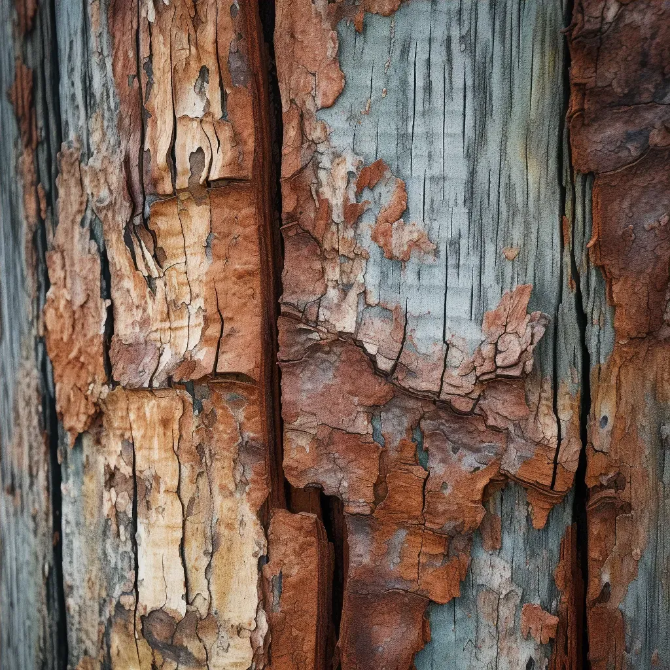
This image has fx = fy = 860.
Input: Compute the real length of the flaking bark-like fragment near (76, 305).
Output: Best guess, 130 millimetres.
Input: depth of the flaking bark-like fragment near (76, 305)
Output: The depth is 386 millimetres.
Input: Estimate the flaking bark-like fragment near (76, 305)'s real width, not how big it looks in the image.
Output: Around 27 millimetres across.
